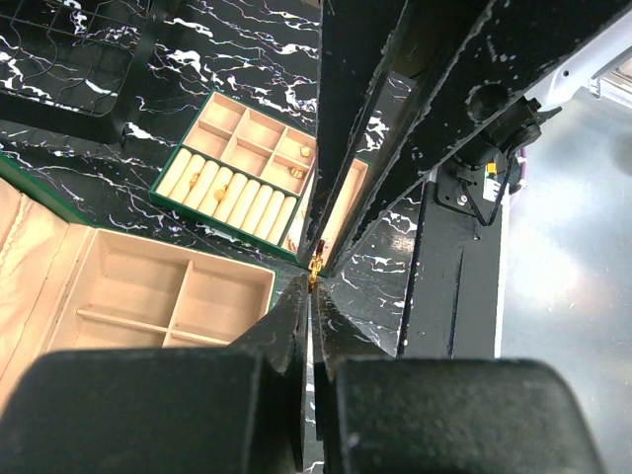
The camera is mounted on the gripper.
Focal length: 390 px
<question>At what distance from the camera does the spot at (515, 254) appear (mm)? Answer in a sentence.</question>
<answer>The estimated depth of the spot at (515, 254) from the camera is 531 mm.</answer>
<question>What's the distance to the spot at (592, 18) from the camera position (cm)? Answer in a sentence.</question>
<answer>The camera sees the spot at (592, 18) at a depth of 6.8 cm.</answer>
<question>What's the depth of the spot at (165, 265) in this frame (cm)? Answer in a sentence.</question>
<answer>The spot at (165, 265) has a depth from the camera of 39.6 cm.</answer>
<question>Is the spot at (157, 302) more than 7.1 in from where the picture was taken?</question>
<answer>yep</answer>
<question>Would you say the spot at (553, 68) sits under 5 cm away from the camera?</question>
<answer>nope</answer>
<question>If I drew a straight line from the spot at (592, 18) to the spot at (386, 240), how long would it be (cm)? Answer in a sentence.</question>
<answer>The Euclidean distance from the spot at (592, 18) to the spot at (386, 240) measures 42.1 cm.</answer>
